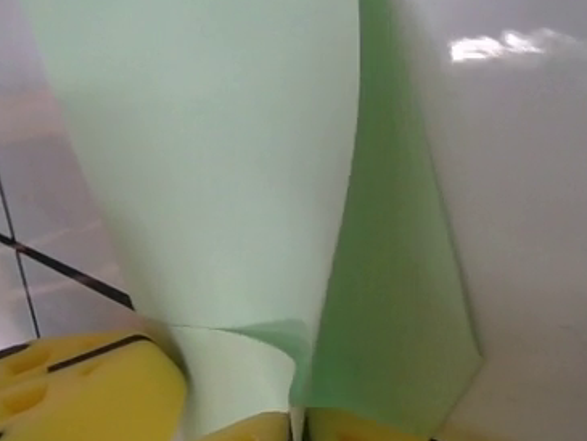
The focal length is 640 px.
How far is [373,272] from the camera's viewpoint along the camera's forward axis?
88mm

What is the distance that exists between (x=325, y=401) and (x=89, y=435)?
4.8 centimetres

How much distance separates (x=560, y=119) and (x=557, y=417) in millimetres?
34

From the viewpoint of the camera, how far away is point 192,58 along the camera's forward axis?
10.6cm

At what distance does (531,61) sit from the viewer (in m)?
0.063

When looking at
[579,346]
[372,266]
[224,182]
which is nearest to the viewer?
[579,346]

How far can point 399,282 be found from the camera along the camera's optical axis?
0.085 m

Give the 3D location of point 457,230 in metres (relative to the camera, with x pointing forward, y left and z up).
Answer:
(0.075, -0.019, -0.001)

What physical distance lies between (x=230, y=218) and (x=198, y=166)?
0.011 m

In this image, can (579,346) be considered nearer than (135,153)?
Yes

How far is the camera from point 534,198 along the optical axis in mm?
67

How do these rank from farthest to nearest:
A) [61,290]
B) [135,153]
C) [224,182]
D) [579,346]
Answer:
[61,290] > [135,153] > [224,182] > [579,346]

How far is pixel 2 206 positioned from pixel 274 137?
0.153 m

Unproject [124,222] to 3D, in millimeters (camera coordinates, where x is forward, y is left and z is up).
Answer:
(143, 38, -1)

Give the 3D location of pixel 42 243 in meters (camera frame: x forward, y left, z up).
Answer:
(0.193, 0.077, -0.007)

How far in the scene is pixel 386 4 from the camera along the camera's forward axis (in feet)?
0.241

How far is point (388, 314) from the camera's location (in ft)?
0.289

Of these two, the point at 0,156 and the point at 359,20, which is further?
the point at 0,156

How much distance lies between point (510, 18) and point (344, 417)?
53 mm

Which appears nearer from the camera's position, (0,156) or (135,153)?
(135,153)

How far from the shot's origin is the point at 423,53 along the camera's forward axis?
0.072 metres

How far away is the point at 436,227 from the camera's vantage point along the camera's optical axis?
3.05 inches
